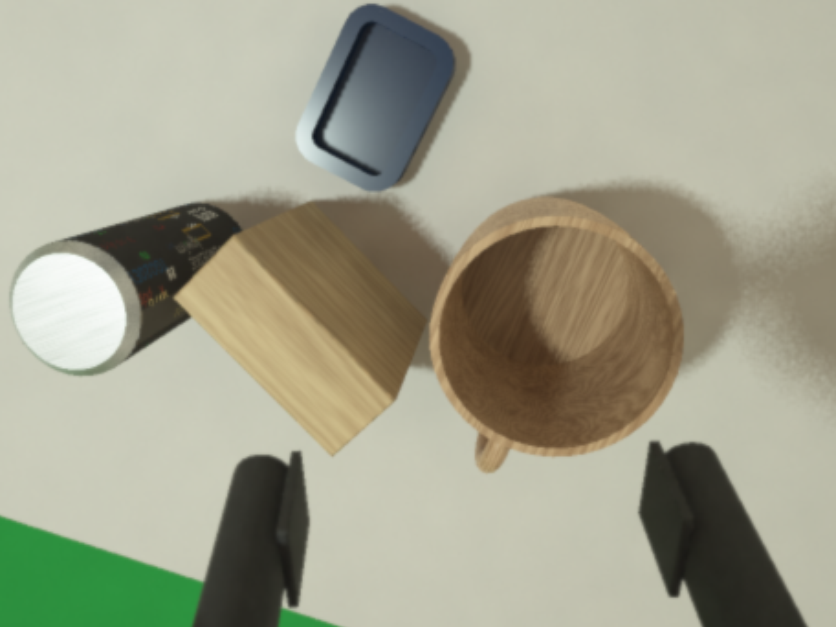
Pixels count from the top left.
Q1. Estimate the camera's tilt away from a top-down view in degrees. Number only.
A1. 16

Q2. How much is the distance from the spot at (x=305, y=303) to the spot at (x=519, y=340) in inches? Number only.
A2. 5.6

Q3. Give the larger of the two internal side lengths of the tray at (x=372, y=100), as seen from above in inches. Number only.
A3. 2.6

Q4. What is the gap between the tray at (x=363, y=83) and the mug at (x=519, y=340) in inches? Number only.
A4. 1.8

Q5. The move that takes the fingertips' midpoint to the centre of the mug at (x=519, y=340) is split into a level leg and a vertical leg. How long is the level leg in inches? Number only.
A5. 1.3

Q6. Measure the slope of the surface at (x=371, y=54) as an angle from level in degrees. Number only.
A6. 0

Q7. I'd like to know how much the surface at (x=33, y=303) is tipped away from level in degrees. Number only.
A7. 0

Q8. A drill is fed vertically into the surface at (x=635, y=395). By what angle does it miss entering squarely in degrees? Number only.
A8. 89

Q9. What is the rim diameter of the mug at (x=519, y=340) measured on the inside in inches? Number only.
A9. 3.5

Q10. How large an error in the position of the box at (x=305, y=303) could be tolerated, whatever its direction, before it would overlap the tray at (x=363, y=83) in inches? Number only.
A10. 0.8

